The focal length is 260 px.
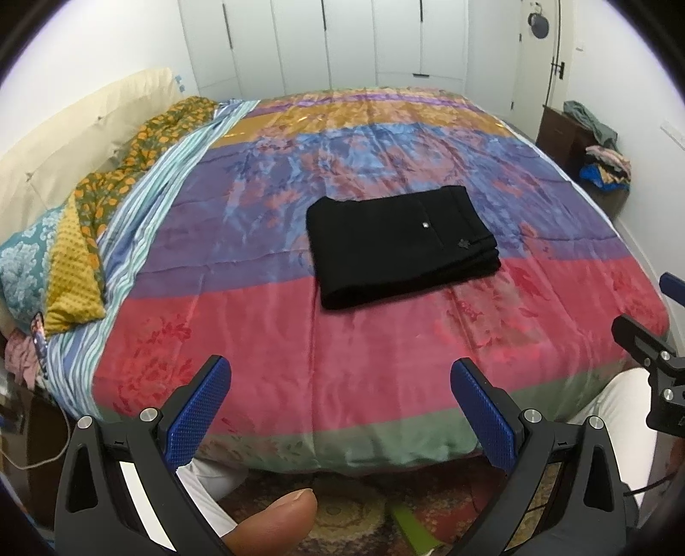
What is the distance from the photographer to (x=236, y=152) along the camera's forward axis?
775 mm

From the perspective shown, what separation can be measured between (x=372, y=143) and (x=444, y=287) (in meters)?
0.54

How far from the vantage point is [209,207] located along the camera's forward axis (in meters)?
0.58

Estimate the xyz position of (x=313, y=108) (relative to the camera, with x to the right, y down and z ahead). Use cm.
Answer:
(-12.0, -81.5, 103.5)

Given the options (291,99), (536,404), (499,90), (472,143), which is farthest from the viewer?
(499,90)

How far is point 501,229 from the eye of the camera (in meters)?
0.47

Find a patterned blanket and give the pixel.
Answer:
(63, 239)

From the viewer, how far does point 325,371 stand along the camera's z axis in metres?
0.33

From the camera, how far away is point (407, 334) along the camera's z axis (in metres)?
0.35

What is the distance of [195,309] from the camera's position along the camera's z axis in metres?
0.41

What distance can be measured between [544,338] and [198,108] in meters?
1.70

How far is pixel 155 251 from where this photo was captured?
1.687 feet

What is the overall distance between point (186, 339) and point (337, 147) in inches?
25.88

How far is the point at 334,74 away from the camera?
169.5 cm

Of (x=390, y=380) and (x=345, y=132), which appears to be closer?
(x=390, y=380)

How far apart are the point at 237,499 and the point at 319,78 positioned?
8.648ft

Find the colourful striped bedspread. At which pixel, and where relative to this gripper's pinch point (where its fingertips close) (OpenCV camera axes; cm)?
[343, 342], offset (0.6, 4.5, 22.1)

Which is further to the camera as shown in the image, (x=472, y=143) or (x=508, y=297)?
(x=472, y=143)

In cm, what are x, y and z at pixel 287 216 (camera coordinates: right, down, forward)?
(-10.8, -14.1, 53.8)
